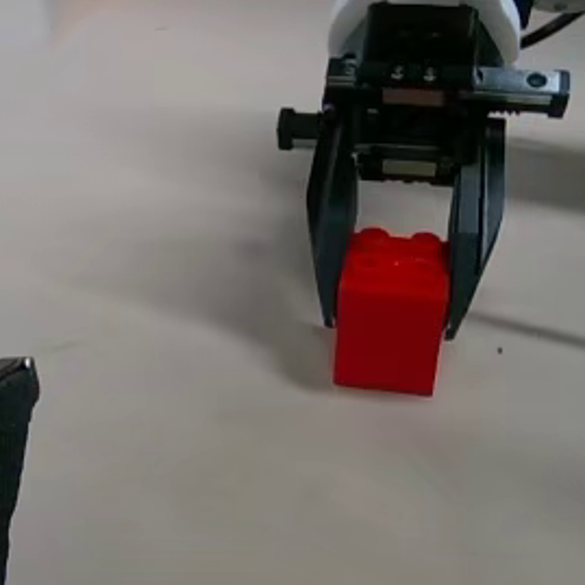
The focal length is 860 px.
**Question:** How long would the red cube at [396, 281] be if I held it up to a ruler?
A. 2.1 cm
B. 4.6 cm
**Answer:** B.

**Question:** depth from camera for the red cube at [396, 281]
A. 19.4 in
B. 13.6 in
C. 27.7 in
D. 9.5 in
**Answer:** D.

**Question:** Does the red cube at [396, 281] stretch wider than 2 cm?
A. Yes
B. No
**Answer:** A.

